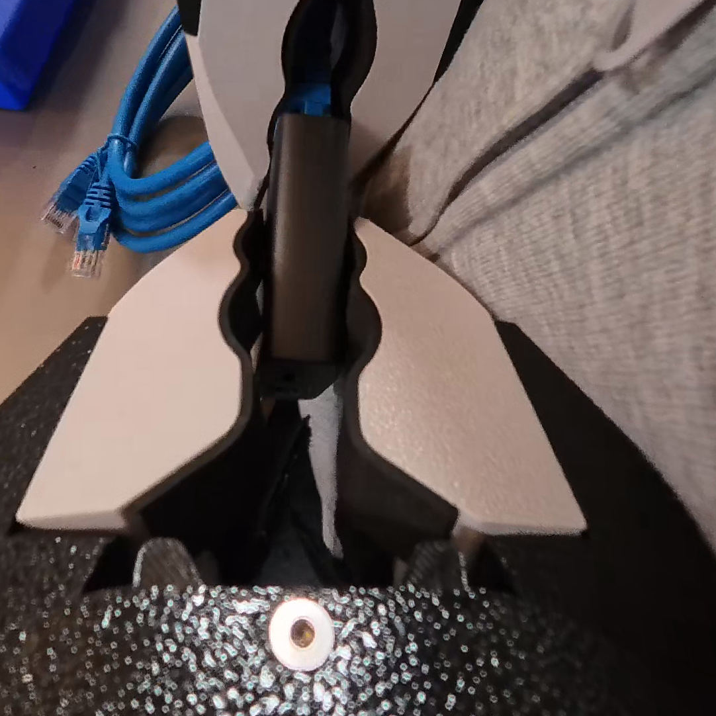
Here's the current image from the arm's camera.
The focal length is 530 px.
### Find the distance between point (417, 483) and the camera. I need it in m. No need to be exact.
0.07 m

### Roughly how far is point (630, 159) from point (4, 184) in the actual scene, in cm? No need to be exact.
26 cm

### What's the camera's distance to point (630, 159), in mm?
70 mm

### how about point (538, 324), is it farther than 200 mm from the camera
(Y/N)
N

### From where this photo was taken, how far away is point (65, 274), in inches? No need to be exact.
8 in

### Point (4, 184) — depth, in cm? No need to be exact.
22 cm

